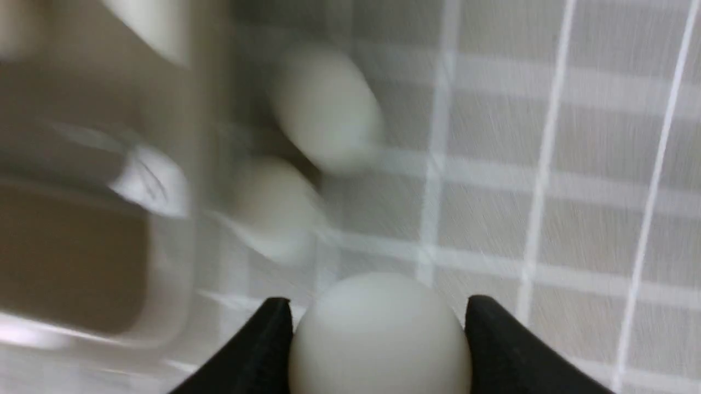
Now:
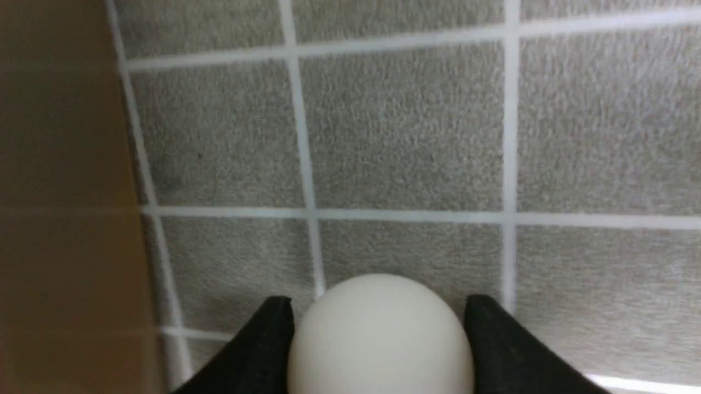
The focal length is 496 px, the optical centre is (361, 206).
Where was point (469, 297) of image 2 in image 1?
on the gripper
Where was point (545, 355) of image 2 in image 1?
on the gripper
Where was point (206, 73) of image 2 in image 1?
out of view
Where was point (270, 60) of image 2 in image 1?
out of view
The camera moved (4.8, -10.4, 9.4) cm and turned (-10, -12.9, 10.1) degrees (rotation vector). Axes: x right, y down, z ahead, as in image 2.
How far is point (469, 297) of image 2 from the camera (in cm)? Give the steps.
In image 1: it moves with the camera, so can't triangulate
Depth by eye ≈ 11.4 cm
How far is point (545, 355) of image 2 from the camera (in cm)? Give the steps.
In image 1: it moves with the camera, so can't triangulate
Depth by eye ≈ 8.6 cm
